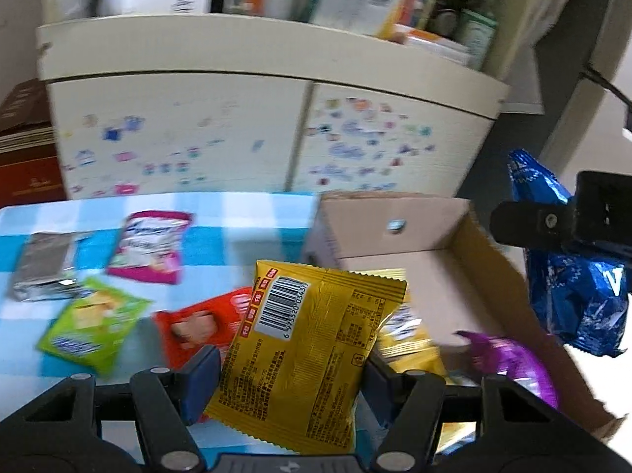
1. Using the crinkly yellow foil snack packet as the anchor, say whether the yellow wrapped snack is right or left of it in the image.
Right
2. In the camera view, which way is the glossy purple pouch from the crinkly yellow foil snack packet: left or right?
Right
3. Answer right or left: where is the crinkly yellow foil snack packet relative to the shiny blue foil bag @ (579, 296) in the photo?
Left
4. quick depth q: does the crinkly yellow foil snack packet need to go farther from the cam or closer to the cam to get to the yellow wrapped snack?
Farther
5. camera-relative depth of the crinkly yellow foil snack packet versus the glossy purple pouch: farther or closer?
Closer
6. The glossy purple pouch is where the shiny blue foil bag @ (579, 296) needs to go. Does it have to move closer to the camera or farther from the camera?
Farther
